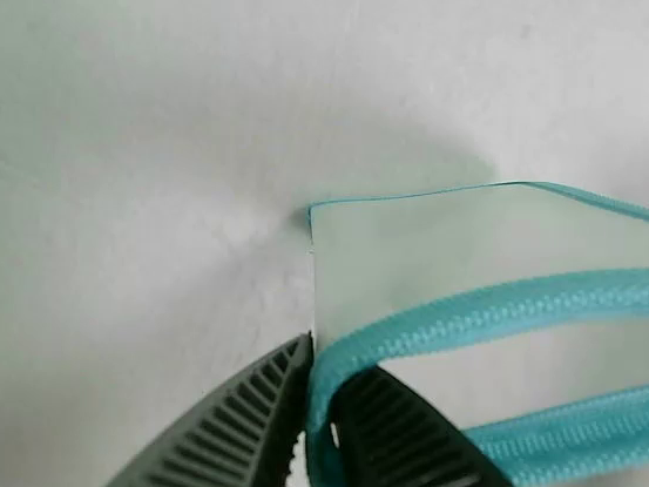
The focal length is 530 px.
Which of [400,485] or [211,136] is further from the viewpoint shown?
[211,136]

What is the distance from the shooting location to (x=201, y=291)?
11.32 inches

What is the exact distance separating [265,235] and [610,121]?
20.8cm

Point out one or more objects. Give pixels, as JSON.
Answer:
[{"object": "turquoise zip", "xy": [484, 308]}]

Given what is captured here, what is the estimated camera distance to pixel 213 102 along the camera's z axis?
296 mm

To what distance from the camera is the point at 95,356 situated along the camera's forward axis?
0.930ft

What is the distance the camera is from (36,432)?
0.919 ft

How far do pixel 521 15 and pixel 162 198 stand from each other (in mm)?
229

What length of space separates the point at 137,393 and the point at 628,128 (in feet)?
1.015

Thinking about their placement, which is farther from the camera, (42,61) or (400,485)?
(42,61)

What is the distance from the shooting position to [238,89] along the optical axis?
11.68 inches

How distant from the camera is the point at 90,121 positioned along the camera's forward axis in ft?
0.963

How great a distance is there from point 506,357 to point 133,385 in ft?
0.663

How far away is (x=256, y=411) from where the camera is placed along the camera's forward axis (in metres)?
0.104

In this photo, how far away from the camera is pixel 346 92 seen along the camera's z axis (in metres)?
0.298

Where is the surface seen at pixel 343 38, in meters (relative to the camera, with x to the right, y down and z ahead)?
(0.011, -0.116, 0.300)

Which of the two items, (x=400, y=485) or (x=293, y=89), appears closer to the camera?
(x=400, y=485)

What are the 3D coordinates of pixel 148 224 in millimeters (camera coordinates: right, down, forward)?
(-95, -10, 290)
